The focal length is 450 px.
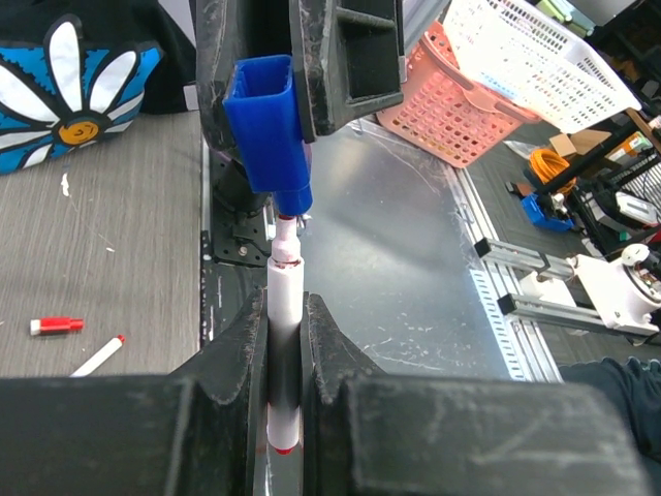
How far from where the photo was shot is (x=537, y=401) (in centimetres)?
3.5

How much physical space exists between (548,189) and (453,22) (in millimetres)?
2806

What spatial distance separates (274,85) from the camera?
3.22 inches

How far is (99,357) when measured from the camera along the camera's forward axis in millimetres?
372

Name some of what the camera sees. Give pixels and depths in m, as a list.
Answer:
- white pen (283, 295): 0.109 m
- black cloth (46, 78): 0.384 m

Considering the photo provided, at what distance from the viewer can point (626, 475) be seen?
0.032m

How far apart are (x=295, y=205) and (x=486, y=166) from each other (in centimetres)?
338.3

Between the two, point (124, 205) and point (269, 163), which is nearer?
point (269, 163)

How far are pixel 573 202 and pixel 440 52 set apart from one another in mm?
3246

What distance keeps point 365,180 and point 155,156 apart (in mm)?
356

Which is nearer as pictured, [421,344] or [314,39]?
[314,39]

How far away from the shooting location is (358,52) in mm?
140

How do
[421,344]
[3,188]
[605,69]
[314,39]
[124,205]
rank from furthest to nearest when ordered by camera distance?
[605,69] → [421,344] → [124,205] → [3,188] → [314,39]

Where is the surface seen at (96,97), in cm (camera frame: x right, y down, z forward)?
(-23.4, -15.1, 42.5)

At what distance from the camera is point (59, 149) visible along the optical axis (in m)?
0.448

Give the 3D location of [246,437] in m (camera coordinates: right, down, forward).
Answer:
(-0.015, 0.033, 0.076)

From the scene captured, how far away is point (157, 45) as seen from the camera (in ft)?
1.453

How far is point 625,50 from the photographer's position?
4.685 meters
